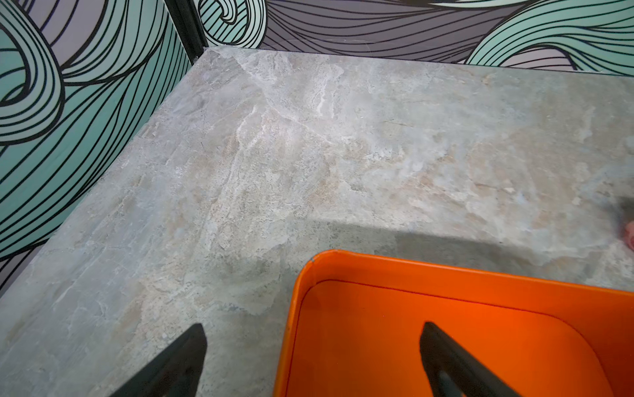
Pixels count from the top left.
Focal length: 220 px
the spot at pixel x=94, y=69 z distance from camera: 25.6cm
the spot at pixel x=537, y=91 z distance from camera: 28.3cm
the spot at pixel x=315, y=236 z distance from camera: 18.3cm
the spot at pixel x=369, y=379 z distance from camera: 13.0cm
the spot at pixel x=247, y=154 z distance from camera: 23.3cm
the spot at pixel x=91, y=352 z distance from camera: 14.3cm
